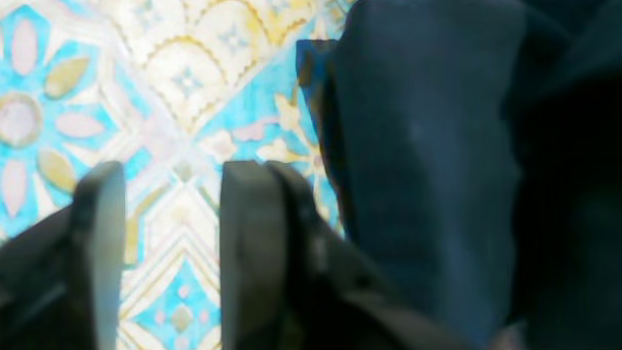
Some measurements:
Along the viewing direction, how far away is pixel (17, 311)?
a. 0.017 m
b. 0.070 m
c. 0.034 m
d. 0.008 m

b. 0.070 m

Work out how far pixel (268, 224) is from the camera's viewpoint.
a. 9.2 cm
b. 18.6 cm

a. 9.2 cm

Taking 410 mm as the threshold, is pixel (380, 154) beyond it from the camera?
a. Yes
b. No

b. No

